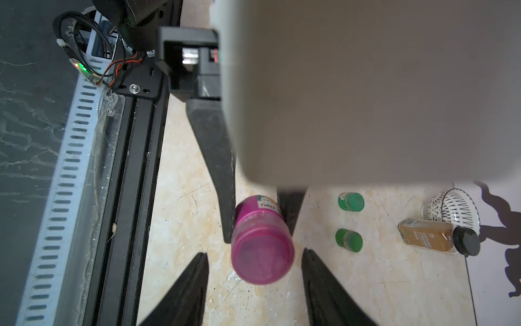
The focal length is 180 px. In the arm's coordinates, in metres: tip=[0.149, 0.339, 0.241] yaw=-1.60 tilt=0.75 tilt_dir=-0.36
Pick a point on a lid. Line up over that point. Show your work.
Lid: at (262, 260)
Spot straight below the gripper: (255, 261)
Gap right in the picture ~ 0.003 m
Gap up in the picture ~ 0.001 m
Picture right, in the arm's axes = (cos(yaw), sin(yaw)) = (cos(-1.60), sin(-1.60)) = (-0.029, -1.000)
Picture up, in the arm's axes = (-sin(yaw), cos(yaw)) = (1.000, -0.029)
Move = gap right * picture right + gap up * picture up = 0.003 * (-0.029, -1.000) + 0.001 * (1.000, -0.029) = (0.001, -0.003) m
New position = tip + move = (0.149, 0.339) + (0.001, -0.003) = (0.150, 0.336) m
Length of the move = sqrt(0.001**2 + (-0.003)**2) = 0.003 m
Already lined up (within 0.02 m)? 0.003 < 0.02, so yes
